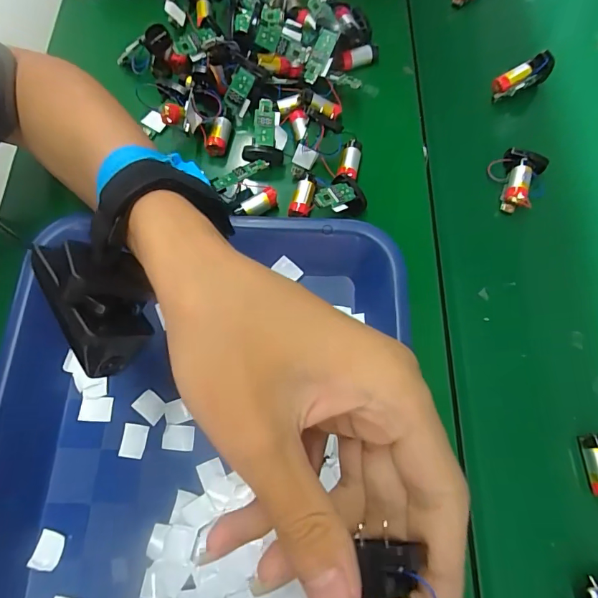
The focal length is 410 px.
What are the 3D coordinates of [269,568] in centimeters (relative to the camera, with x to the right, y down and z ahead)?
(-1.0, 8.8, 13.4)

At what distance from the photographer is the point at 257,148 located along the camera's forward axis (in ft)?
1.062

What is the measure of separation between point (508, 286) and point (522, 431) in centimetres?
10.7

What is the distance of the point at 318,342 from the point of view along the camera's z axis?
12.7 cm

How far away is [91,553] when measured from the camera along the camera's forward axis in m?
0.240

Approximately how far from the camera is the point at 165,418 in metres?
0.265

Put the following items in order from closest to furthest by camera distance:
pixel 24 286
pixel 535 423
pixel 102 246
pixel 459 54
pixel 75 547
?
pixel 102 246 → pixel 75 547 → pixel 24 286 → pixel 535 423 → pixel 459 54

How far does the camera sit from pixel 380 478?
141 mm

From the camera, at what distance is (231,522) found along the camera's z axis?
13.9 cm

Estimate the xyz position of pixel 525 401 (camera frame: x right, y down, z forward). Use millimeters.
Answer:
(166, 75, 302)

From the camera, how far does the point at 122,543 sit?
0.241 metres

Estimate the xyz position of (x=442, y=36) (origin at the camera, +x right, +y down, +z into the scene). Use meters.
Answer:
(0.150, -0.274, 0.429)

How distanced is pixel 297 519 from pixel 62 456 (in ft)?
0.674

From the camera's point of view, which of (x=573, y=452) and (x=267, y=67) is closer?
(x=573, y=452)

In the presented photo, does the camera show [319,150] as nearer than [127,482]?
No

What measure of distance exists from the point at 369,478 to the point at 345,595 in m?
0.036

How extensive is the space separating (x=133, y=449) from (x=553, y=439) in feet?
0.932

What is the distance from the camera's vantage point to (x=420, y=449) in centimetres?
12.5

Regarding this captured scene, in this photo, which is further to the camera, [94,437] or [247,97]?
[247,97]

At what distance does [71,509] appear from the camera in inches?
9.80

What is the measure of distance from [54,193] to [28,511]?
233 millimetres

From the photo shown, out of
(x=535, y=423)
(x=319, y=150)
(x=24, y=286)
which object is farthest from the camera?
(x=319, y=150)

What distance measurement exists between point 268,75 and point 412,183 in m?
0.184
